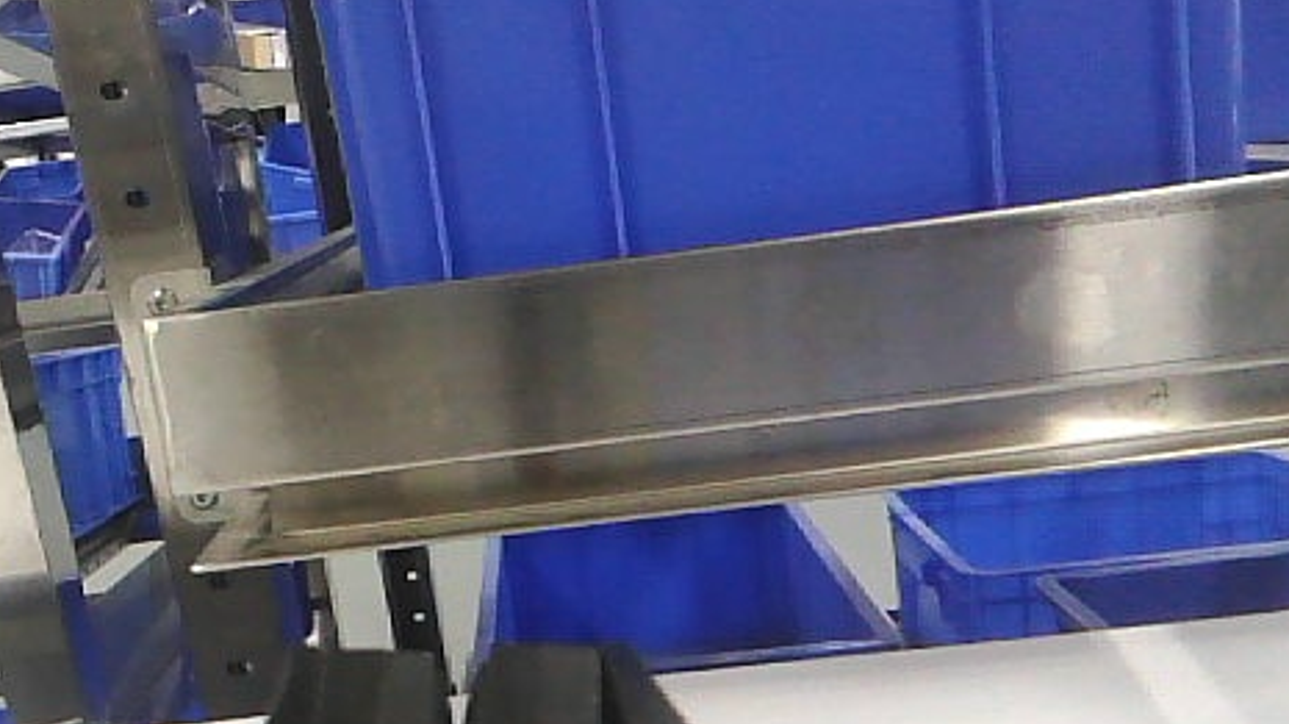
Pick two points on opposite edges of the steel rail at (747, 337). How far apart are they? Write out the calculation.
Real size ≈ 10.2 cm
Edge pixels: (737, 249), (767, 500)
Size in pixels = √((767 − 737)² + (500 − 249)²) = 253 px
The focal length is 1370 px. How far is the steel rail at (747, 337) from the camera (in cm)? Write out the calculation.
Distance from the camera = focal length × real size / size in pixels = 1370 × 10.2 / 253 = 55.2 cm
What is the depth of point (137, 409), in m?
0.625
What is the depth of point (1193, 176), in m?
0.509
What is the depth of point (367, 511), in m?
0.550
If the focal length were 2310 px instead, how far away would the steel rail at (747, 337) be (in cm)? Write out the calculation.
Distance from the camera = focal length × real size / size in pixels = 2310 × 10.2 / 253 = 93.1 cm
